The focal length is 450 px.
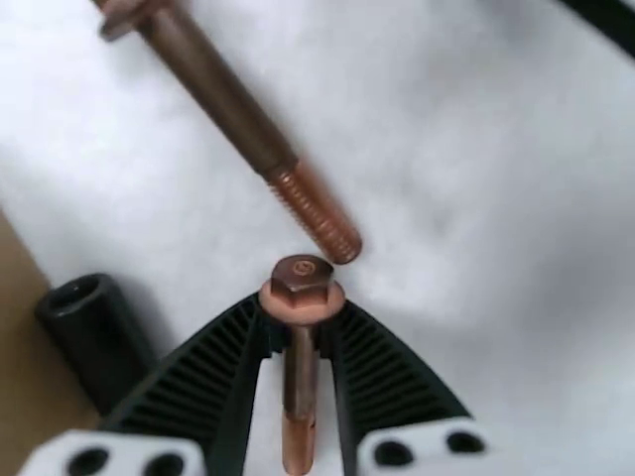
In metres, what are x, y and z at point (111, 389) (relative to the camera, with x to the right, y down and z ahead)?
(-0.051, 0.038, 0.112)

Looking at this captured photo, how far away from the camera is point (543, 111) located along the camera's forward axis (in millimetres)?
100

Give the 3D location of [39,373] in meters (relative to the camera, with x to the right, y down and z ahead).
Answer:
(-0.066, 0.032, 0.106)

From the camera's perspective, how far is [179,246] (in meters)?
0.113

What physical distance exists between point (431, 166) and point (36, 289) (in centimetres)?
10.1

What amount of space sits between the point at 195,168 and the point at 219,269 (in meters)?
0.027

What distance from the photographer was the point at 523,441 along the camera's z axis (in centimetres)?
14.2

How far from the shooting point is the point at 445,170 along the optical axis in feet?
0.346

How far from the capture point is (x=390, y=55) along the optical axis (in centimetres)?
9.5

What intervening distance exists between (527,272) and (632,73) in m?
0.051

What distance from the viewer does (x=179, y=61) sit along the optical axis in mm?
89

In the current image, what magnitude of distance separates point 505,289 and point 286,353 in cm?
6.0

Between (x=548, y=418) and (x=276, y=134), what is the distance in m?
0.119

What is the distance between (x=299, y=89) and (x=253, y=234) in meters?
0.036

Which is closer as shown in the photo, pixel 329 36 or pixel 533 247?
pixel 329 36

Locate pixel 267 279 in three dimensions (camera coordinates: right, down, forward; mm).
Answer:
(-13, 11, 117)

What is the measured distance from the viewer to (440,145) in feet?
0.338

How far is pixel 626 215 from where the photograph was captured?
0.111 meters

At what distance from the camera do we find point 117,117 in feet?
0.326
